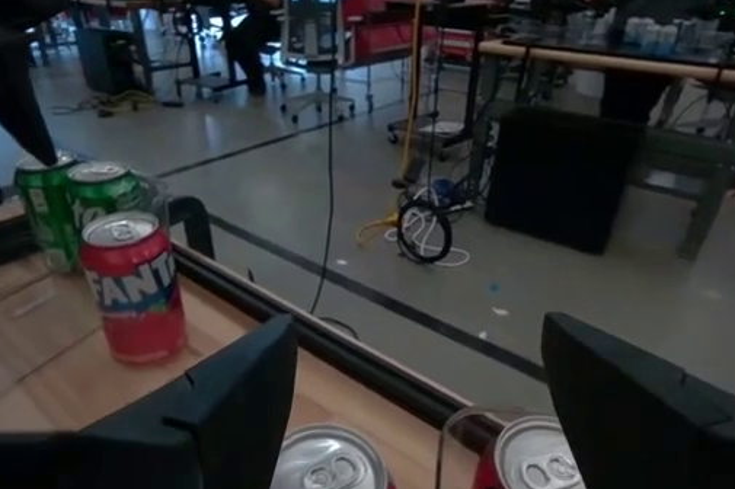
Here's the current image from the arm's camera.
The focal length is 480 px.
Q1. Passing an item from the spot of the green can at (106,191) to the spot of the red silver-topped soda can at (329,475), which image direction does it move: right or left?
A. right
B. left
A1. A. right

Q2. If a vertical crop line were drawn between the green can at (106,191) and the red silver-topped soda can at (329,475), which side, right or left, should you keep to retain the green can at (106,191)?
A. right
B. left
A2. B. left

Q3. In a top-to-bottom list of what's in the photo, would the green can at (106,191) be placed ahead of the red silver-topped soda can at (329,475)?
A. no
B. yes
A3. B. yes

